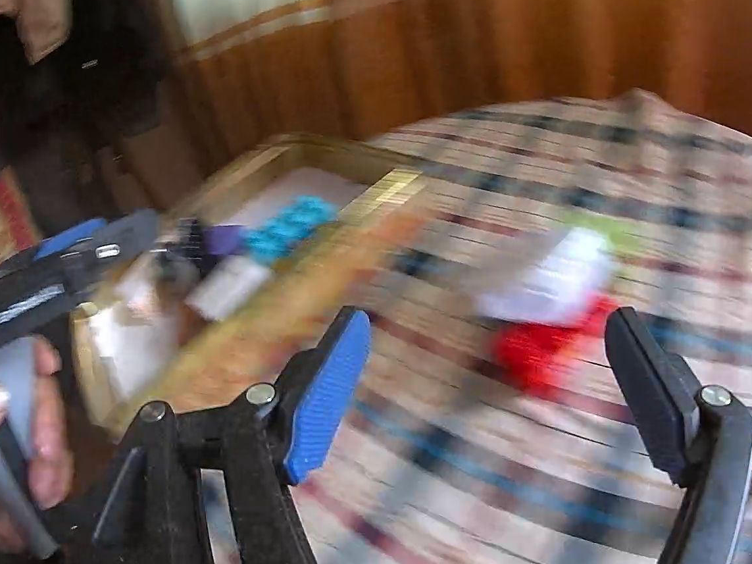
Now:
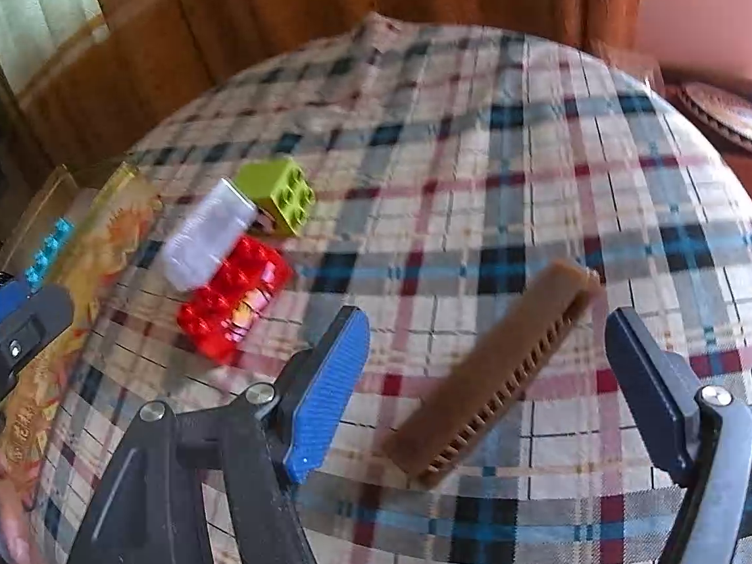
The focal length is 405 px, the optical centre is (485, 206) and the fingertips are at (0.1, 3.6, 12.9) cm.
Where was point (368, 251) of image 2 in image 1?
[686, 320]
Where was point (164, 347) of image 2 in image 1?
[451, 366]
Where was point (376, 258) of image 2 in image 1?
[690, 326]
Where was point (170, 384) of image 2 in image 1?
[457, 406]
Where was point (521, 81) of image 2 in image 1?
out of view
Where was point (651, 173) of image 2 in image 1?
out of view
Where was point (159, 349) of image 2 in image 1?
[446, 367]
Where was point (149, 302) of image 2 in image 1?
[425, 315]
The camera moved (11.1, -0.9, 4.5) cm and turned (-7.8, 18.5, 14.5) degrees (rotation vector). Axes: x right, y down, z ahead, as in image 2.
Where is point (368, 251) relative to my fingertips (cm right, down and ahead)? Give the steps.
In image 1: (686, 320)
Lens distortion: too large to triangulate
Depth by eye ≈ 19.4 cm
Right of the camera ≈ -5.8 cm
Down from the camera ≈ 2.2 cm
From the fingertips = (right, down, depth) - fingertips = (-5.8, 2.2, 19.4) - (0.1, 3.6, 12.9) = (-5.9, -1.4, 6.5) cm
Between the fingers? no
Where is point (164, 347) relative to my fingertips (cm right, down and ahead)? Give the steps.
In image 1: (451, 366)
Lens distortion: too large to triangulate
Depth by eye ≈ 16.3 cm
Right of the camera ≈ -18.0 cm
Down from the camera ≈ 7.9 cm
From the fingertips = (right, down, depth) - fingertips = (-18.0, 7.9, 16.3) - (0.1, 3.6, 12.9) = (-18.1, 4.3, 3.4) cm
Between the fingers? no
